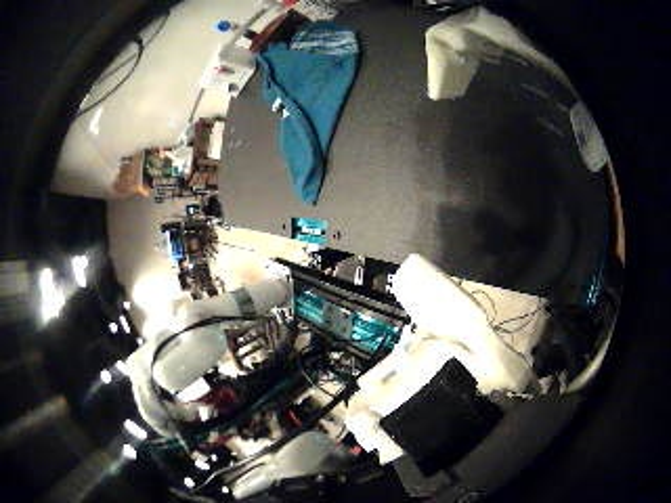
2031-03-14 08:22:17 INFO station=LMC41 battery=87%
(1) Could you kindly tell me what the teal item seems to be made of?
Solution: Fabric
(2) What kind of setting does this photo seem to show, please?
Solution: A cluttered indoor workspace or lab
(3) What's the depth of the spot at pixel x=250, y=221 in this frame? A rough figure will do.
Solution: 443 mm.
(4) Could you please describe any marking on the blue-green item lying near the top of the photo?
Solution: It has a small white mark on it and a pale patterned band at its top end.
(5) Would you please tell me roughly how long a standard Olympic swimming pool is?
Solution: A standard Olympic swimming pool is 50 metres long.
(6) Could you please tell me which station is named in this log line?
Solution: The station named in the log line is LMC41.
(7) what depth is the dark grey tabletop near x=441, y=168 at
A rough figure will do.
Solution: 154 mm.
